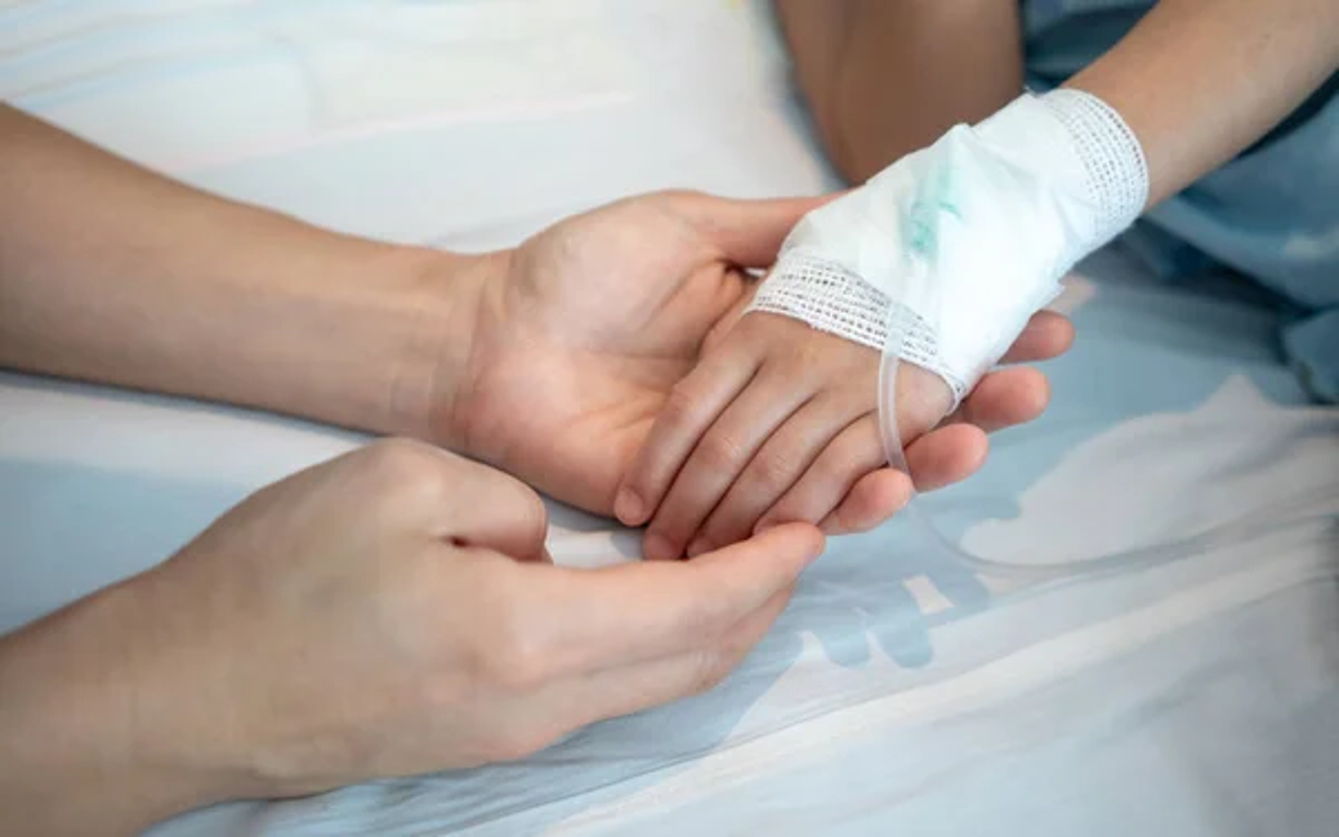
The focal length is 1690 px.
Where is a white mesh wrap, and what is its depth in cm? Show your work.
Location: (967, 237)
Edge pixels: (748, 309), (1137, 143)
Size in the image = √((1137 - 748)² + (309 - 143)²) = 423 px
Real size ≈ 12.0 cm
Depth = focal length · real size / size in the image = 1690 · 12.0 / 423 = 47.9 cm
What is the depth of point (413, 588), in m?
0.40
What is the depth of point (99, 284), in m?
0.52
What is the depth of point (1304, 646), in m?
0.48
